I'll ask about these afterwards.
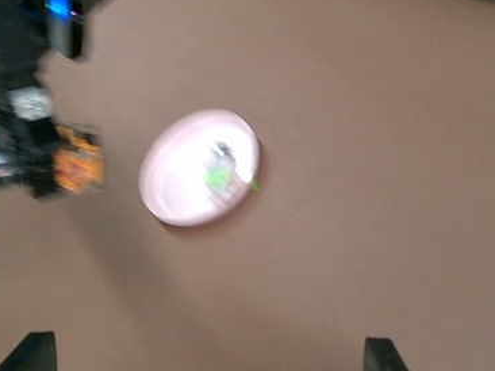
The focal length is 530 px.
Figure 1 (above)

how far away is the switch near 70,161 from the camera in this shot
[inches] 14.5
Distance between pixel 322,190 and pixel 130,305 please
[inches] 11.8
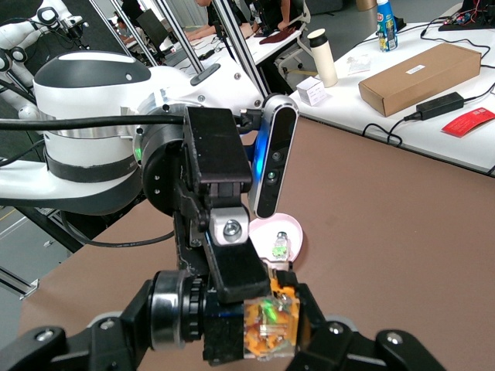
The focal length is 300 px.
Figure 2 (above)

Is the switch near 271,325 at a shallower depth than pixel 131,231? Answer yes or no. yes
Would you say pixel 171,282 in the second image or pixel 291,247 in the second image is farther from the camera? pixel 291,247 in the second image
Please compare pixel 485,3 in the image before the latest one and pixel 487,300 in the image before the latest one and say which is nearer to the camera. pixel 487,300 in the image before the latest one
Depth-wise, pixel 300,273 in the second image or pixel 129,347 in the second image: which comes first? pixel 129,347 in the second image
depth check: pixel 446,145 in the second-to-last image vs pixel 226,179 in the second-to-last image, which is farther pixel 226,179 in the second-to-last image
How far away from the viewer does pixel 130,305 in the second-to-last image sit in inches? 28.0
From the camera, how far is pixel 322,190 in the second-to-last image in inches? 26.5
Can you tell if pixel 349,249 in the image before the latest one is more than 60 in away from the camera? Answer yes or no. no
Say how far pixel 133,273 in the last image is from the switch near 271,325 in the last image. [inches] 35.5
